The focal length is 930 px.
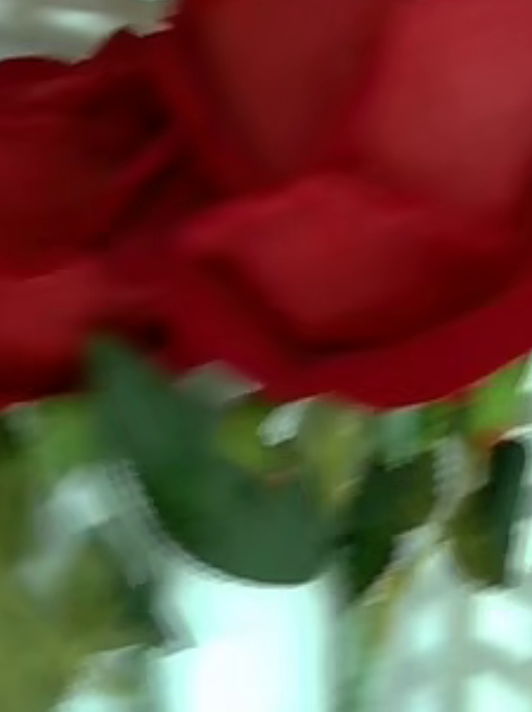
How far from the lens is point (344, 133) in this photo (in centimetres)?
13.7

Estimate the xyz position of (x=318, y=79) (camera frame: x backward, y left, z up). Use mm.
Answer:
(-138, -8, 42)

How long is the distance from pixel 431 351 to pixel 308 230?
0.028m

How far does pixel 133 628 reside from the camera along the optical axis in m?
0.216

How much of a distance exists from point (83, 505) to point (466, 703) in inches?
5.27

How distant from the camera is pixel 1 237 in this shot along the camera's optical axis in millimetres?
152

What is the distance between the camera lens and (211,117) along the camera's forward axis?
137 mm

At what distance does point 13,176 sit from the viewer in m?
0.150

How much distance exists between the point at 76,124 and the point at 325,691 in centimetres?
18.2

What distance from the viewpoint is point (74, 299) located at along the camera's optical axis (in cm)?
14.8

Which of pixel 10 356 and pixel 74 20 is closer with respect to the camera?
pixel 10 356

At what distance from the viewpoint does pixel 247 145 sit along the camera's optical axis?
0.453ft

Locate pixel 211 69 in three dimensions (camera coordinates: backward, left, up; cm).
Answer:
(-13.7, 0.8, 4.3)

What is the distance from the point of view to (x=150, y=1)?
0.204 meters

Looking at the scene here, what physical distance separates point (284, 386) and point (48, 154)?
54mm

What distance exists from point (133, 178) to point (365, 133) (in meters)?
0.037

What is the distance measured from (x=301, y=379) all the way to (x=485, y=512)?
10.3cm

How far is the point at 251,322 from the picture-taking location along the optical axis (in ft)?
0.463

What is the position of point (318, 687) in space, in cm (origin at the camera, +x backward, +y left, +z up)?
(-26.5, -1.4, -9.2)

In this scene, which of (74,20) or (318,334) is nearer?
(318,334)
